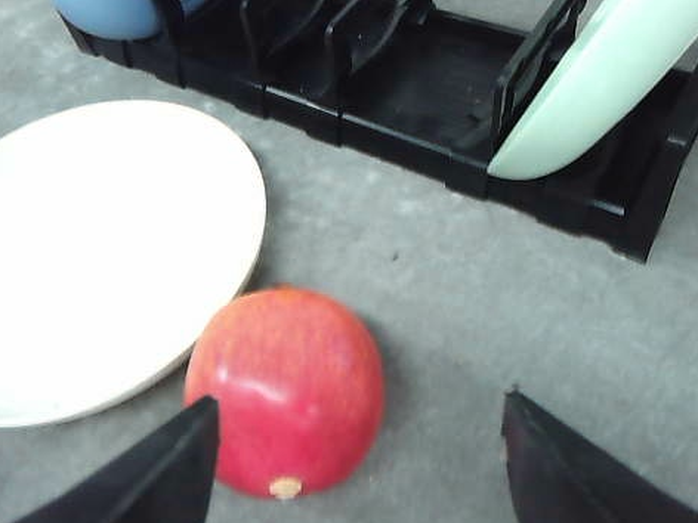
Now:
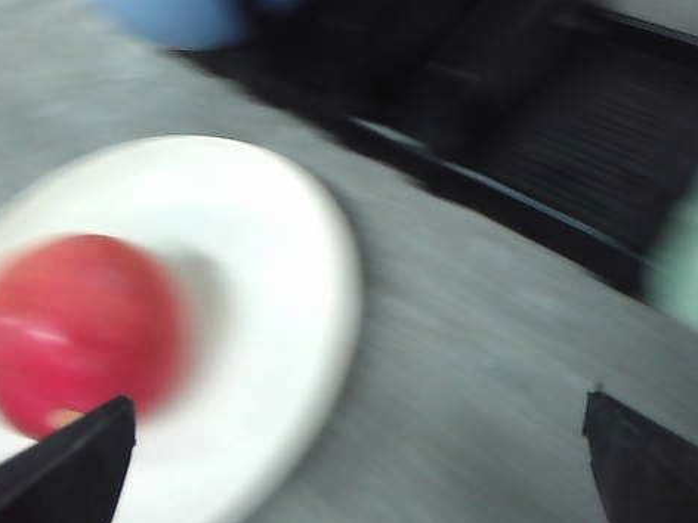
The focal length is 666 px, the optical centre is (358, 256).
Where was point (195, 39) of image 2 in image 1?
[120, 28]
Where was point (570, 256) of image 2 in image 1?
[420, 171]
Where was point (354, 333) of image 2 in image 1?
[262, 238]
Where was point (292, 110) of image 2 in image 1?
[200, 86]
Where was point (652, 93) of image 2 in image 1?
[471, 64]
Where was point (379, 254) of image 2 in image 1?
[278, 184]
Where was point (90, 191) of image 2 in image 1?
[28, 147]
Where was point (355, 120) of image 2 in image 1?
[254, 85]
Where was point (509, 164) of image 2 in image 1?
[373, 114]
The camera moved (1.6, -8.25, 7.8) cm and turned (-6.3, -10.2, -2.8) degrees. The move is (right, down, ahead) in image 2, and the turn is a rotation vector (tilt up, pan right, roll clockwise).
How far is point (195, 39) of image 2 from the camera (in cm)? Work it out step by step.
Same point in image 1: (120, 28)
Lens distortion: small
Without the rotation = (120, 28) rotated by (6.3, 10.2, 2.8) degrees = (252, -54)
Disparity in y = -54 - 39 = -93 px
Pixels from centre = -54 - 256 = -310 px
Depth = (focal length · move down - pixels from centre · move ahead) / disparity = (666 · (-8.25) - (-310) · 7.8) / (-93) = (-5494.5 - (-2418)) / (-93) = -3076.5 / (-93) = 33.1 cm
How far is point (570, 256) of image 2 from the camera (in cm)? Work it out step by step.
Same point in image 1: (420, 171)
Lens distortion: small
Without the rotation = (420, 171) rotated by (6.3, 10.2, 2.8) degrees = (552, 97)
Disparity in y = 97 - 256 = -159 px
Pixels from centre = 97 - 256 = -159 px
Depth = (focal length · move down - pixels from centre · move ahead) / disparity = (666 · (-8.25) - (-159) · 7.8) / (-159) = (-5494.5 - (-1240.2)) / (-159) = -4254.3 / (-159) = 26.8 cm
